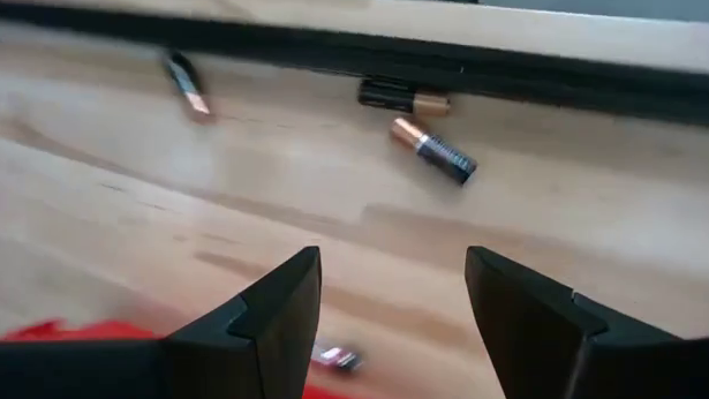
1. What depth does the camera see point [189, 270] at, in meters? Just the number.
0.275
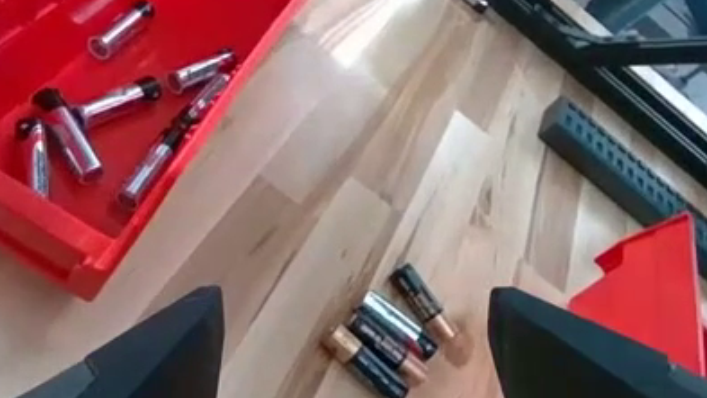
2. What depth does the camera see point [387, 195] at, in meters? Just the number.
0.381
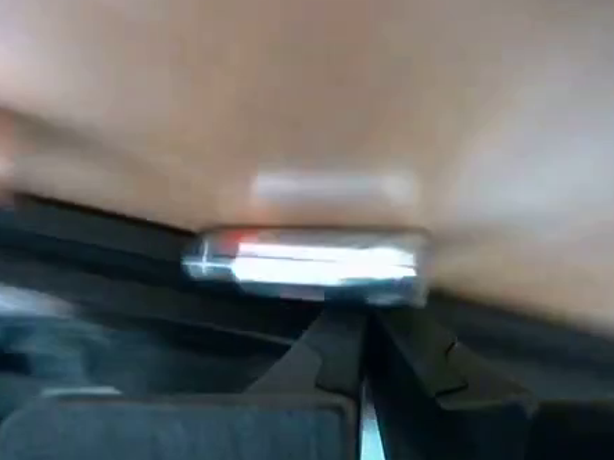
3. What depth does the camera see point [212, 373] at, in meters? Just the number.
0.100
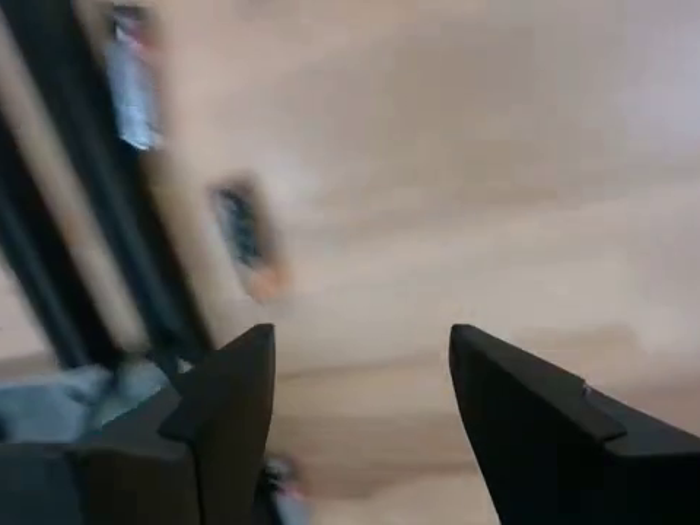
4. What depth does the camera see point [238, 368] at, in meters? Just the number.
0.079
